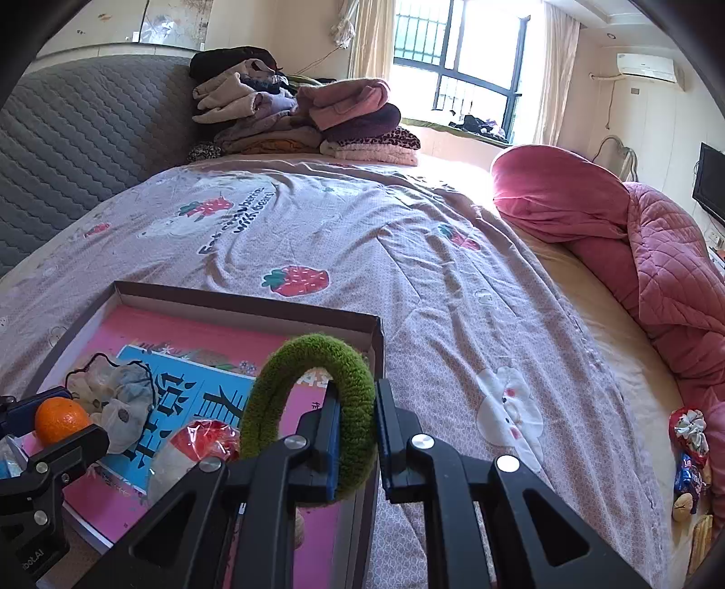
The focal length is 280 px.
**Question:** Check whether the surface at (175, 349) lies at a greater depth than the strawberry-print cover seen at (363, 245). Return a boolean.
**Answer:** false

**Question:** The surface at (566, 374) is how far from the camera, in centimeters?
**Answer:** 23

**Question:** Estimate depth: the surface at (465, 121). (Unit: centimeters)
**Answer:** 214

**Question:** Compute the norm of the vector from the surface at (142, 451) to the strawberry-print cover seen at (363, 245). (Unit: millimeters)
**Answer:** 341

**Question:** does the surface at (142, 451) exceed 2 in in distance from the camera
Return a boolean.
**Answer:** true

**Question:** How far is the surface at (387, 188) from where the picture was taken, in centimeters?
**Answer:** 58

